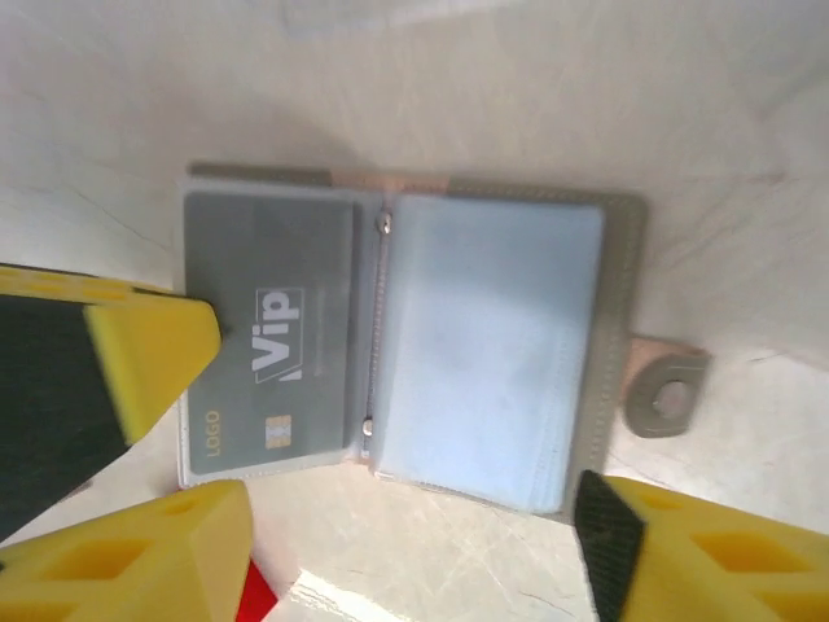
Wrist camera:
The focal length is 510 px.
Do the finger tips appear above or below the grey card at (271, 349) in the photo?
In the photo, the finger tips are below the grey card at (271, 349).

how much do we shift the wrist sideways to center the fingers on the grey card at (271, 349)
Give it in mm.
Best guess: 45 mm left.

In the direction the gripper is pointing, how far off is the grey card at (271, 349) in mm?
About 71 mm, forward only.

